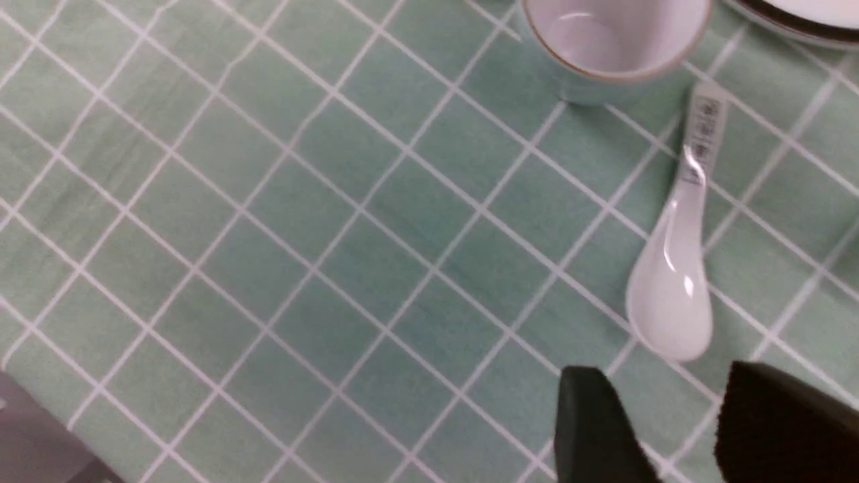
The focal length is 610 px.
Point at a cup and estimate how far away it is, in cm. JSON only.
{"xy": [607, 45], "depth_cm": 30.9}
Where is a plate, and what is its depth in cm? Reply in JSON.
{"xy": [792, 25], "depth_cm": 28.4}
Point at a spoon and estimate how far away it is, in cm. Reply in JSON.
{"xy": [669, 312], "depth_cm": 28.2}
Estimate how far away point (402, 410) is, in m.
0.307
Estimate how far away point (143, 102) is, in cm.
32.4
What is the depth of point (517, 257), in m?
0.306
